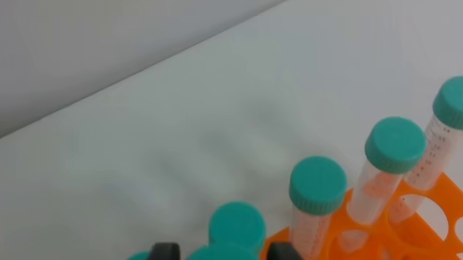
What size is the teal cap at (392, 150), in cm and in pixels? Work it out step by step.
Physical span ≈ 2.2 cm
Edge pixels: (383, 170), (408, 119)
Span in the image = √((408 - 383)² + (170 - 119)²) = 57 px
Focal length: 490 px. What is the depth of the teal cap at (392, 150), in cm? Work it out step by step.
Distance = focal length × physical span / span in the image = 490 × 2.2 / 57 = 18.9 cm
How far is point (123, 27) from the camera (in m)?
0.350
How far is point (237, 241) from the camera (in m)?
0.166
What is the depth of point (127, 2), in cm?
33.6
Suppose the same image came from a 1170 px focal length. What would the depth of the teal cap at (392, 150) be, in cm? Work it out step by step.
Distance = focal length × physical span / span in the image = 1170 × 2.2 / 57 = 45.2 cm
